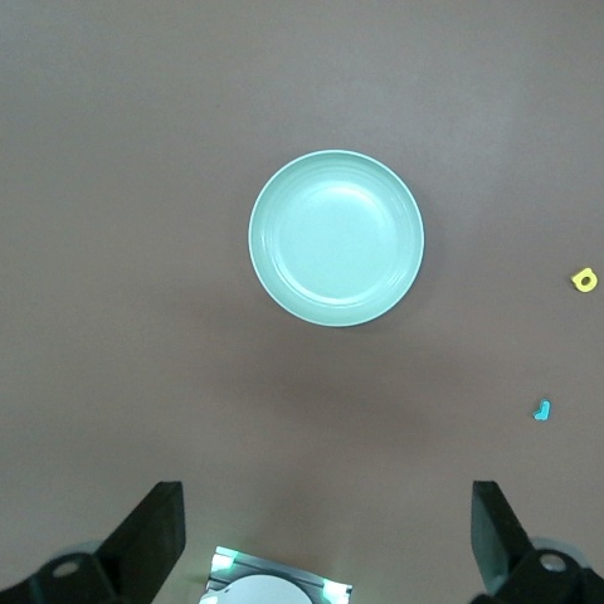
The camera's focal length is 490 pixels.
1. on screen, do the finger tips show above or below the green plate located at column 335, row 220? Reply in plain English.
In the 2D image, the finger tips are below the green plate located at column 335, row 220.
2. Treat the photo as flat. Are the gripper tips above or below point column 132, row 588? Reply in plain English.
In the photo, the gripper tips are above point column 132, row 588.
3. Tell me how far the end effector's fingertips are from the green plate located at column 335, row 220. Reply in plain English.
Straight-line range from the fingertips to the green plate located at column 335, row 220: 0.431 m.
